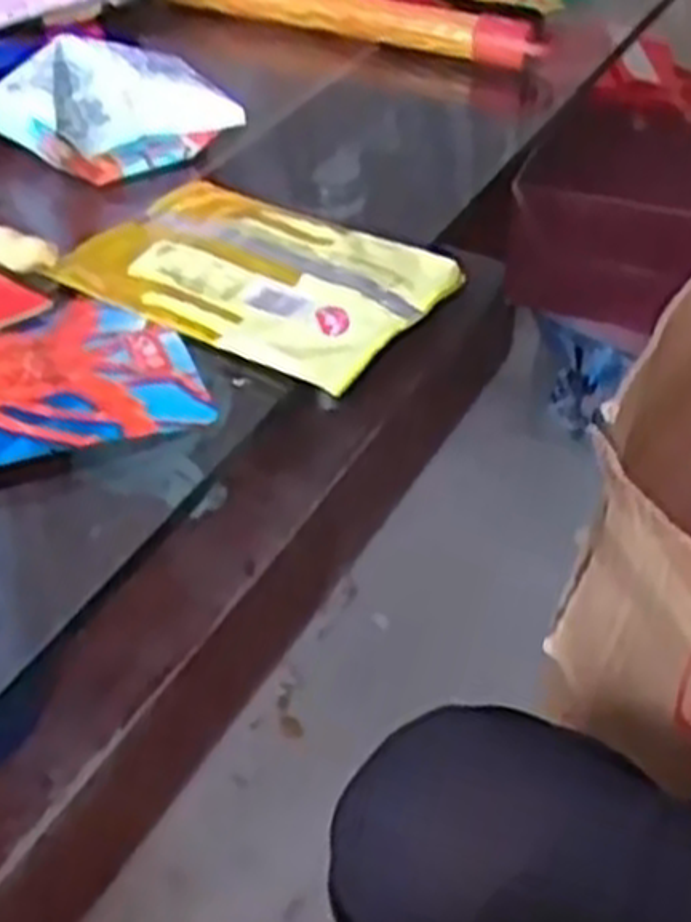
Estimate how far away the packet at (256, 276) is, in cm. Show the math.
Opposite edges: (49, 271), (463, 282)
True span ≈ 17.6 cm
Apparent span = √((463 - 49)² + (282 - 271)²) = 414 px
Focal length ≈ 1240 px
Depth = focal length · true span / apparent span = 1240 · 17.6 / 414 = 52.7 cm
